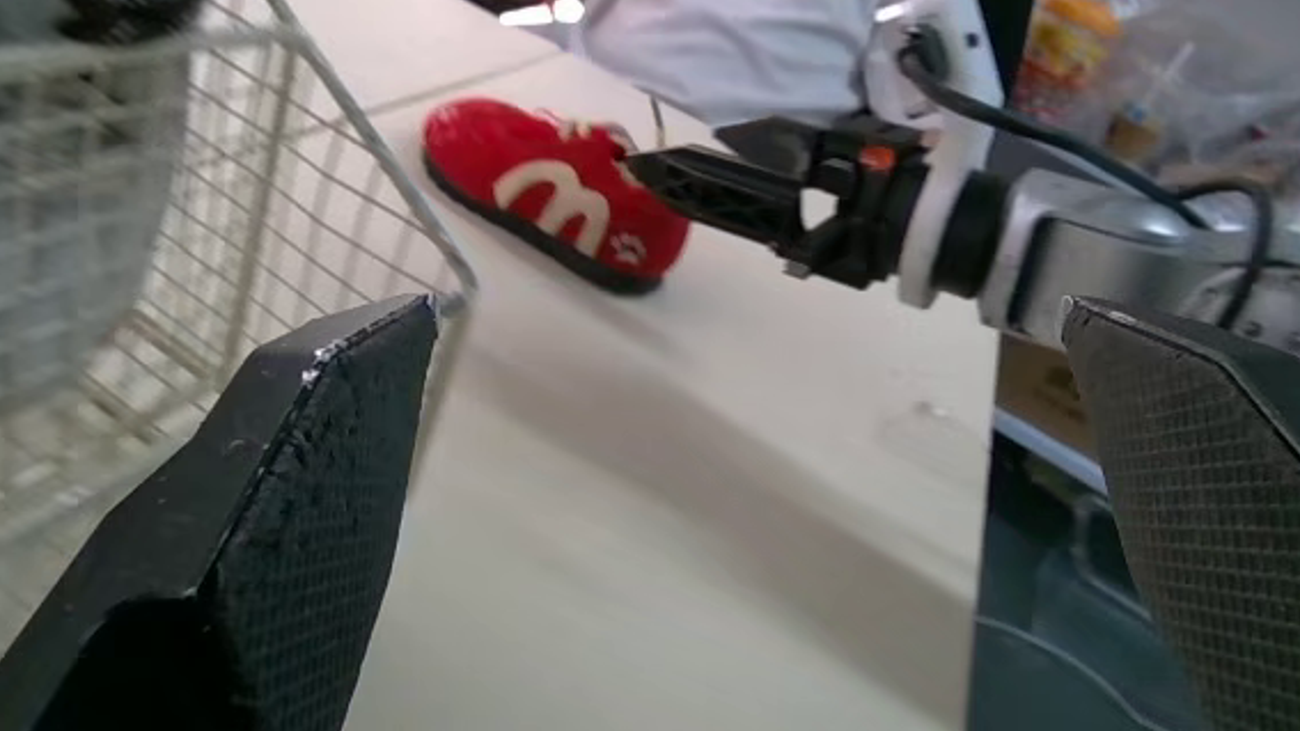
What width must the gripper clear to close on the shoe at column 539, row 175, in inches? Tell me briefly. The breadth of the shoe at column 539, row 175 is about 2.5 in.
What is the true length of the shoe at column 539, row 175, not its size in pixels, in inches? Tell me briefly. Taking its longest dimension, the shoe at column 539, row 175 measures about 6.0 in.
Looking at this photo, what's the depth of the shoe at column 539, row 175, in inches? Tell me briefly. The z-distance from the camera to the shoe at column 539, row 175 is 17.7 in.
